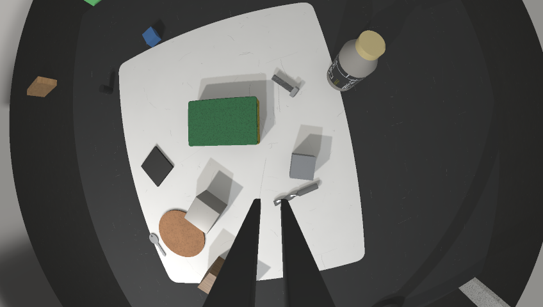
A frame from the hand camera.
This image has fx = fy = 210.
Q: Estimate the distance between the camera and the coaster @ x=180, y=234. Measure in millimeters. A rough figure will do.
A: 333
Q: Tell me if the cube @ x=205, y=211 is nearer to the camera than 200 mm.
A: No
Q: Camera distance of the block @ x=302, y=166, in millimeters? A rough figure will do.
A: 281
